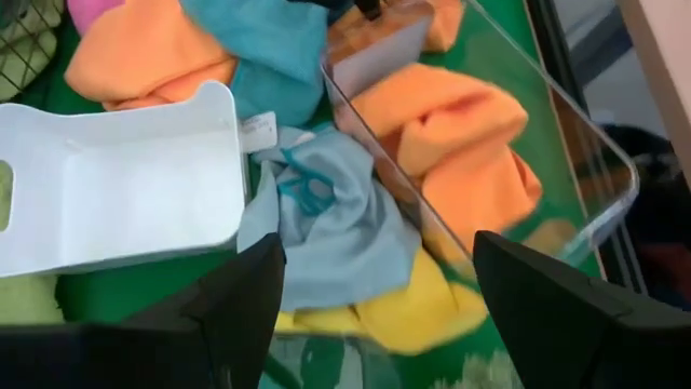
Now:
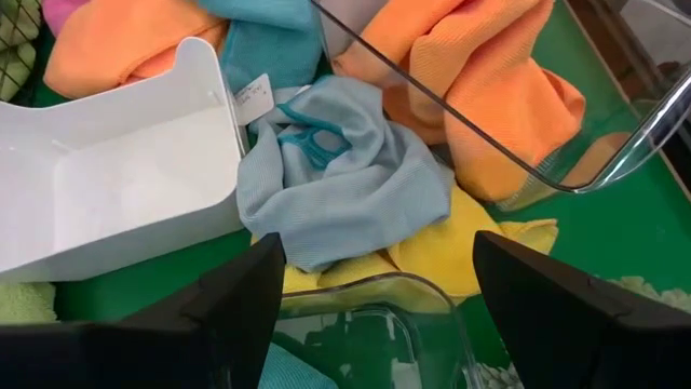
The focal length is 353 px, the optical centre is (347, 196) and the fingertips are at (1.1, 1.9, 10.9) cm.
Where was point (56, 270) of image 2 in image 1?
[62, 271]
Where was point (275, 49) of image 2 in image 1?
[280, 89]
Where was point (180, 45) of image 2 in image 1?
[201, 86]
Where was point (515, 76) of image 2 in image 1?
[486, 166]
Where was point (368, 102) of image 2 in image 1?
[359, 166]
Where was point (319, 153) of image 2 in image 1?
[310, 200]
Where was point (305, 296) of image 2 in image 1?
[282, 331]
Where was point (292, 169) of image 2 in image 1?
[286, 221]
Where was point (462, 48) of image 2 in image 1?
[444, 147]
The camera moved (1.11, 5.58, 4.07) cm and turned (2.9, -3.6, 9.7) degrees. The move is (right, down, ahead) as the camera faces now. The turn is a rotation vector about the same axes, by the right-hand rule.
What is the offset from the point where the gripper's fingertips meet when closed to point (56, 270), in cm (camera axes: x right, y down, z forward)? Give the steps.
Match in image 1: (62, 271)
Lens distortion: small
Without the rotation = (62, 271) rotated by (-2.9, 3.6, -9.7) degrees = (110, 330)
Shift in y = 330 − 270 = 60 px
Pixels from centre = 330 − 196 = 134 px
Depth = (focal length × move down − pixels from centre × move ahead) / shift = (353 × 5.58 − 134 × 4.07) / 60 = (1969.74 − 545.38) / 60 = 1424.36 / 60 = 23.7 cm
Right of the camera ≈ -19.8 cm
Down from the camera ≈ 5.1 cm
Offset = (right, down, depth) − fingertips = (-19.8, 5.1, 23.7) − (1.1, 1.9, 10.9) = (-20.9, 3.2, 12.8) cm
Between the fingers? no
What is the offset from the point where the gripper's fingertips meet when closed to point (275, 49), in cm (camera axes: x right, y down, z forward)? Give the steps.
Match in image 1: (280, 89)
Lens distortion: small
Without the rotation = (280, 89) rotated by (-2.9, 3.6, -9.7) degrees = (288, 120)
Shift in y = 120 − 49 = 71 px
Pixels from centre = 120 − 196 = -76 px
Depth = (focal length × move down − pixels from centre × move ahead) / shift = (353 × 5.58 − (-76) × 4.07) / 71 = (1969.74 − (-309.32)) / 71 = 2279.06 / 71 = 32.1 cm
Right of the camera = (x − centre x) × depth / focal length = (275 − 347) × 32.1 / 353 = -6.5 cm
Down from the camera = (y − centre y) × depth / focal length = (49 − 196) × 32.1 / 353 = -13.4 cm
Offset = (right, down, depth) − fingertips = (-6.5, -13.4, 32.1) − (1.1, 1.9, 10.9) = (-7.6, -15.3, 21.2) cm
Between the fingers? no
